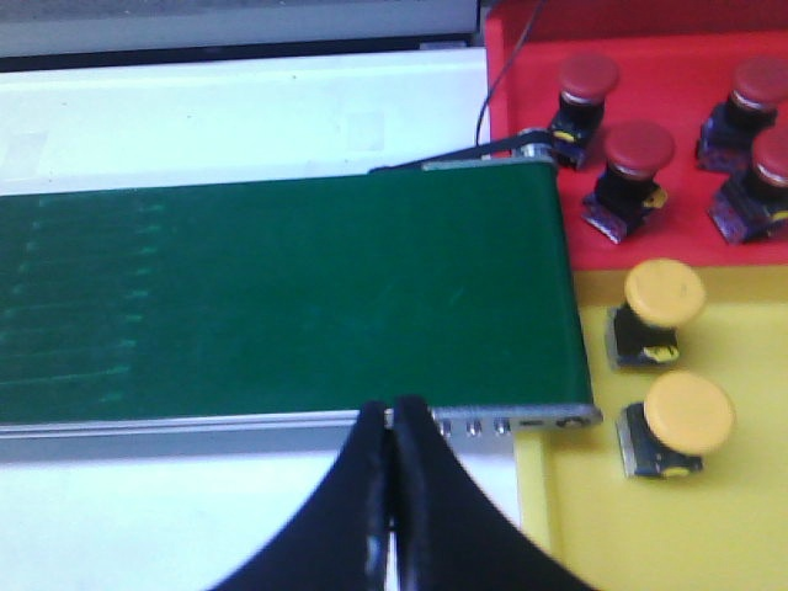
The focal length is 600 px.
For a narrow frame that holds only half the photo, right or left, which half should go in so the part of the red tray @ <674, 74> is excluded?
Left.
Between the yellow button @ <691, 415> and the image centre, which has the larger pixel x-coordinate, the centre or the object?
The object.
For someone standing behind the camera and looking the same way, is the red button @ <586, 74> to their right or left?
Right.
